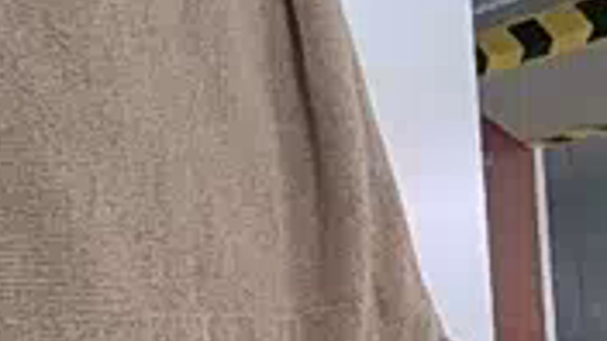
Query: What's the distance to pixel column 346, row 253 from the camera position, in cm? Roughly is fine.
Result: Depth: 36 cm.
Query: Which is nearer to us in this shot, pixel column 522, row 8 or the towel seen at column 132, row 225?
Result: It looks like the towel seen at column 132, row 225 is nearer.
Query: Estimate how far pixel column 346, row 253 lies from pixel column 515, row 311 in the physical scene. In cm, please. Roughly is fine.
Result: Roughly 250 cm in a straight line.
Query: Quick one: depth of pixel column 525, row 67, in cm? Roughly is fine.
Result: Around 244 cm.
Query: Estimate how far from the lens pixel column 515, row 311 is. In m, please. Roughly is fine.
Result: Close to 2.71 m.
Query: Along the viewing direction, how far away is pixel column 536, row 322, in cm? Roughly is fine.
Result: It's 285 cm away.
